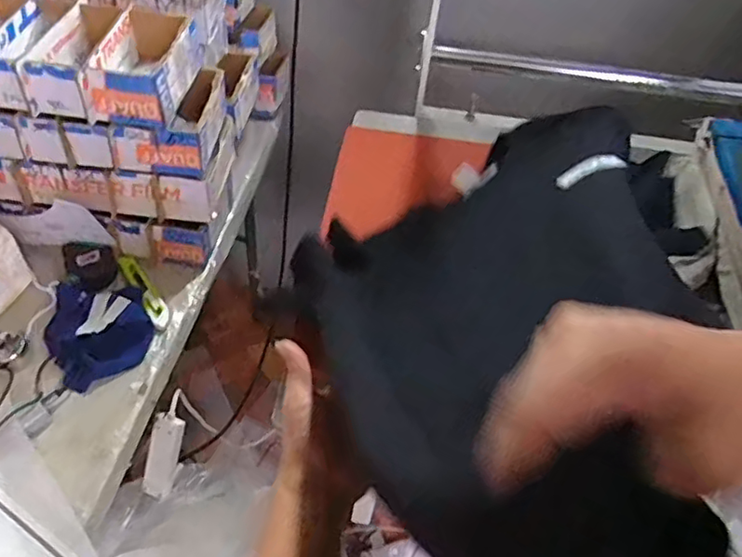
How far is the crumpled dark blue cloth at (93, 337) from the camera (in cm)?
82.1
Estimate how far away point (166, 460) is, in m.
0.848
